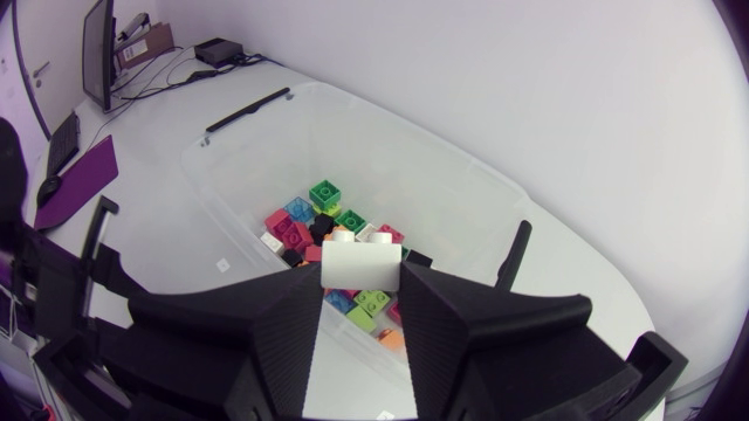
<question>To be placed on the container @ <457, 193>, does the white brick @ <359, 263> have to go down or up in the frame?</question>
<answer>Up.</answer>
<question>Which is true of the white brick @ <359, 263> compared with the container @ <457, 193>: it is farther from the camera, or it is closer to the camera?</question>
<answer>Closer.</answer>
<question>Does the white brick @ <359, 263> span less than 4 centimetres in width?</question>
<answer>Yep.</answer>
